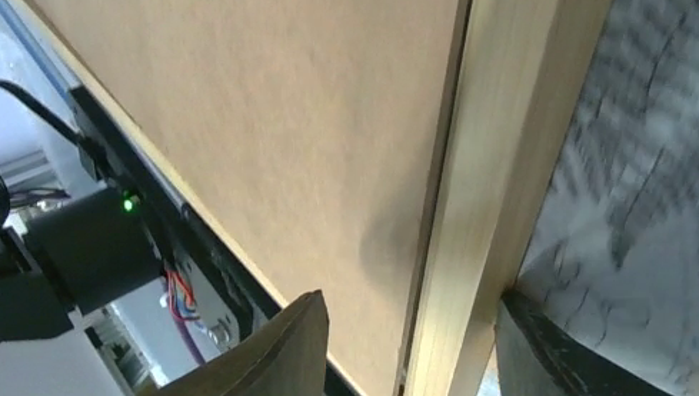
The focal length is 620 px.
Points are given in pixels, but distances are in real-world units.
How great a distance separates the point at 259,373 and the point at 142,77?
20.1cm

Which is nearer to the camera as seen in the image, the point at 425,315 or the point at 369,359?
the point at 425,315

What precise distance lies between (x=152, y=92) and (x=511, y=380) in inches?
7.82

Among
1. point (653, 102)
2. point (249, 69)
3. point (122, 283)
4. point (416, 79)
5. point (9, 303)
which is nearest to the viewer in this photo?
point (653, 102)

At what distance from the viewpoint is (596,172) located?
107 millimetres

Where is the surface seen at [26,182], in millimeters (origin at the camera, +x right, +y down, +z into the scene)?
(-317, -14, 643)

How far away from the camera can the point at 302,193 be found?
188 millimetres

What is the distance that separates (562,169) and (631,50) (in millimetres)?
27

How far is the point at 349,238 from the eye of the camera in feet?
0.57

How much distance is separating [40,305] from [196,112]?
173 mm

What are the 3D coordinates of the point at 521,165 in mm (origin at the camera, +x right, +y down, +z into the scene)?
(31, -6, 110)

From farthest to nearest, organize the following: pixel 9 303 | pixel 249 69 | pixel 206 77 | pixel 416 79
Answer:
pixel 9 303
pixel 206 77
pixel 249 69
pixel 416 79

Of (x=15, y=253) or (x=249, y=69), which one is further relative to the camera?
(x=15, y=253)

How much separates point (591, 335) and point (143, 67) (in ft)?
0.68

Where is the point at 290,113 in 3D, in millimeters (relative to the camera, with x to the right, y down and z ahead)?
(-16, -23, 173)

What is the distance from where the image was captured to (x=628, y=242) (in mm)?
107

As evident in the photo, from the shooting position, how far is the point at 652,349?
113 millimetres

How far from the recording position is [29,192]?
0.61 metres

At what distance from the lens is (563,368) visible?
0.09 m

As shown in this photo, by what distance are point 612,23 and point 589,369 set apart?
0.05 m

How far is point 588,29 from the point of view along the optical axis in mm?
94

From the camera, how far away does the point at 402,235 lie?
0.15 metres

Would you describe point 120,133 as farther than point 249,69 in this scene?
Yes
